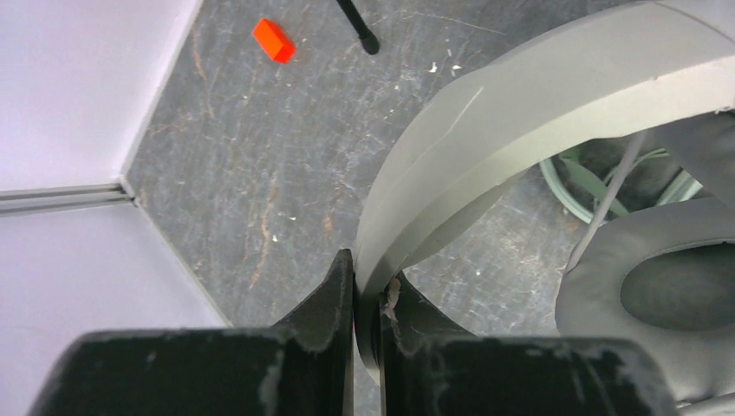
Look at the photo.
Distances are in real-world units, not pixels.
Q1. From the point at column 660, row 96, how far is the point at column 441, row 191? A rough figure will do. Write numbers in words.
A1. forty-three millimetres

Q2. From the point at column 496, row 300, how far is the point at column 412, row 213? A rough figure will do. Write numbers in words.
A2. three hundred fifty-six millimetres

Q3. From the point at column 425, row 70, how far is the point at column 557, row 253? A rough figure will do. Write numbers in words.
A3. two hundred thirty-seven millimetres

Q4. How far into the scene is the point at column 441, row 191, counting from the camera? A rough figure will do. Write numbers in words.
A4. eighty-three millimetres

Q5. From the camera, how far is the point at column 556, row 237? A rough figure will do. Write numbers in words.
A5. three hundred seventy-one millimetres

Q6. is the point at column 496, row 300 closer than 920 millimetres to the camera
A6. yes

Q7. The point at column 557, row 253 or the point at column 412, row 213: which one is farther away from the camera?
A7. the point at column 557, row 253

